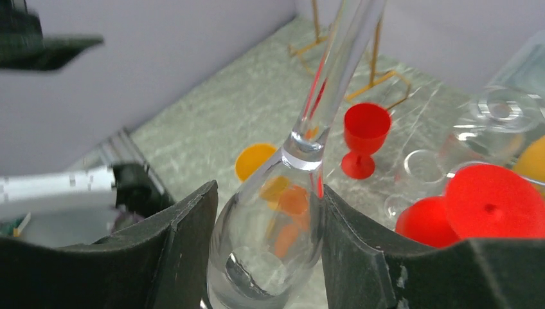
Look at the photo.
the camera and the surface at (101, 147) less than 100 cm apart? Yes.
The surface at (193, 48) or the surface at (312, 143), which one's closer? The surface at (312, 143).
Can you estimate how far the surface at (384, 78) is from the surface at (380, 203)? 36.5 cm.
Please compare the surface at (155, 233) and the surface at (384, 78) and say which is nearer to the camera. The surface at (155, 233).
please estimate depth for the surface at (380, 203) 58.2 cm.
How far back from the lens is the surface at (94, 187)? 50.5 cm.
